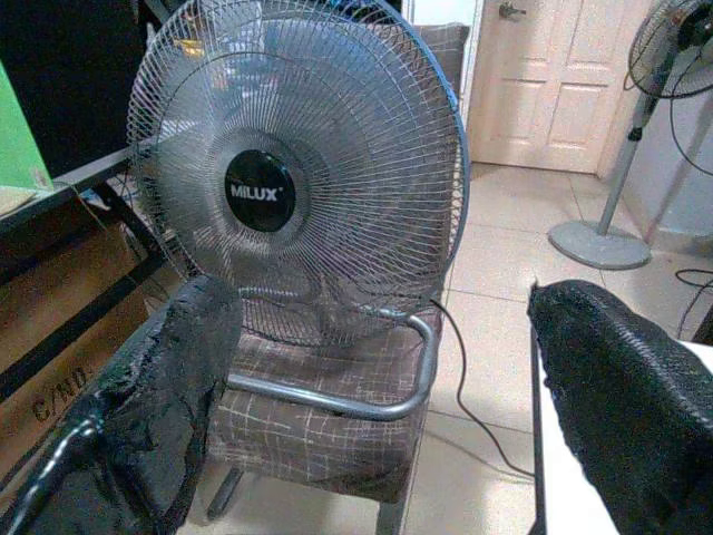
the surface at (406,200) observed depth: 43.8 centimeters
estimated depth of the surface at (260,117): 44.6 centimeters
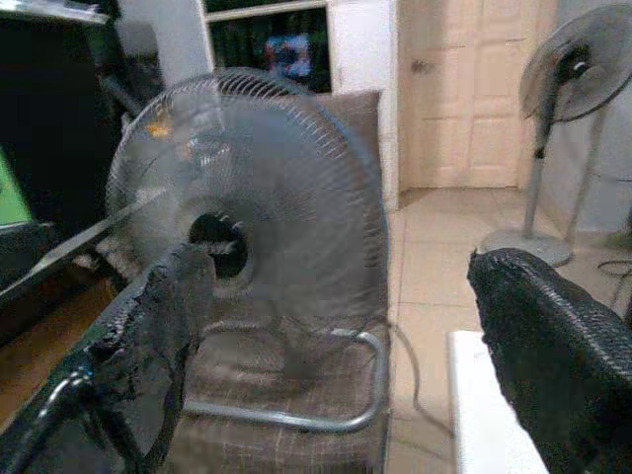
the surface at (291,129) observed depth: 44.2 centimeters
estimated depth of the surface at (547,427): 7.2 centimeters
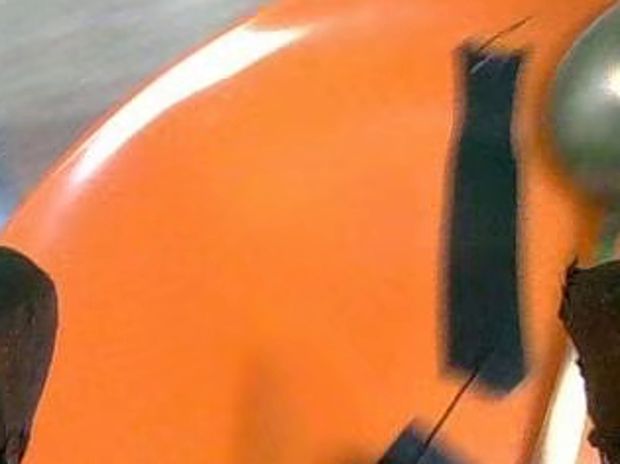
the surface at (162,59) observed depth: 20.7 centimeters
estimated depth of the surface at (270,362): 15.5 centimeters
